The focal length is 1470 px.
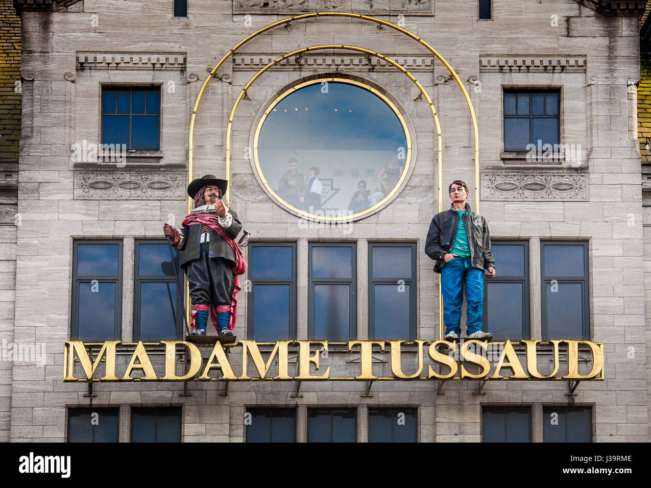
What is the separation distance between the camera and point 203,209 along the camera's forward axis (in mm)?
36187

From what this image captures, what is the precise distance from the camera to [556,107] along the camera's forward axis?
38532 mm

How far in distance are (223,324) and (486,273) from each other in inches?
259

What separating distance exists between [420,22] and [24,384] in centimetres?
1374

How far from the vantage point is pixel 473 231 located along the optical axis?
119 feet

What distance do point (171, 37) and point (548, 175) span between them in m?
10.4

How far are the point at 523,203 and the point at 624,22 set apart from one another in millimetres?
5612

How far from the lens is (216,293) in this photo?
35812mm

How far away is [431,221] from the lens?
3709cm

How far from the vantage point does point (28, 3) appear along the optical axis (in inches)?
1502

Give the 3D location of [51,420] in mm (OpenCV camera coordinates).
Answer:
(-6710, 4338, 36061)

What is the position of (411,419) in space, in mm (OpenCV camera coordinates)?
(2138, 4371, 36657)

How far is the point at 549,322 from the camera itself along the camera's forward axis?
123 feet

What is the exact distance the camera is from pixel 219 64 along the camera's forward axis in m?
37.7

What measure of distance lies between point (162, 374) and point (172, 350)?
1.50m

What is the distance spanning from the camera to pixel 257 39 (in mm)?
38281

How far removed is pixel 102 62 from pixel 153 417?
30.5 ft

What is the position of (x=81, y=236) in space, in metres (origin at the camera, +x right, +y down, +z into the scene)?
(-6.16, -0.19, 37.19)
